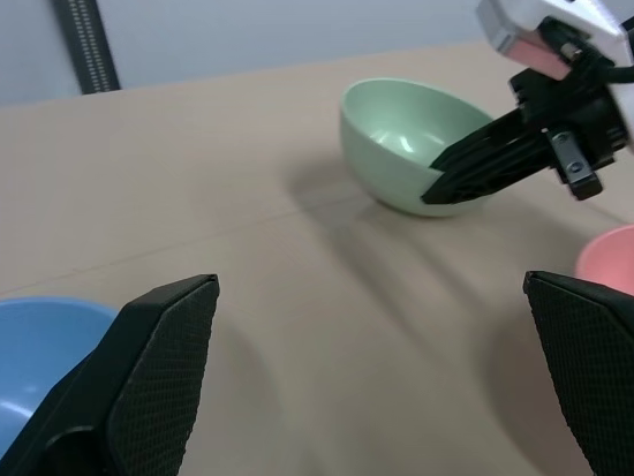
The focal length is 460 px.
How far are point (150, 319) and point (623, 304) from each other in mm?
77

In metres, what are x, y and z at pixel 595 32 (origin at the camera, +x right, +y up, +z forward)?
(0.112, 0.083, 0.179)

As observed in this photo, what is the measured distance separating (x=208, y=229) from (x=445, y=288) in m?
0.178

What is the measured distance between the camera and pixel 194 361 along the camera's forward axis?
83mm

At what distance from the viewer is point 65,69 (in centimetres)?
80.6

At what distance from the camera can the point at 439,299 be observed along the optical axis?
0.911ft

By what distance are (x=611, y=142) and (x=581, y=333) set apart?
0.174 m

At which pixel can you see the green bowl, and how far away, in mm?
[406,144], 381 mm

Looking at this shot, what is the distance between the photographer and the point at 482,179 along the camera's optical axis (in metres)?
0.258

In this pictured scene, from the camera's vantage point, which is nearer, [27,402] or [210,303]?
[210,303]

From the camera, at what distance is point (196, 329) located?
0.284ft

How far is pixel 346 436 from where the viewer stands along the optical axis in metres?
0.207

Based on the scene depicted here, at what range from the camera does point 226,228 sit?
1.130 ft

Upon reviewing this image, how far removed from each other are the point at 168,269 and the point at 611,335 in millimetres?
279

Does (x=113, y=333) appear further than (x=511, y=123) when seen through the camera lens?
No

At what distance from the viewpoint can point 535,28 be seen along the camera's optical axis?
0.182 metres

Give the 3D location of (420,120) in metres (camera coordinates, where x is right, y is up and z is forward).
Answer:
(0.086, 0.098, 0.379)

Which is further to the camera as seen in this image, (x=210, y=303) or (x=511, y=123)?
(x=511, y=123)
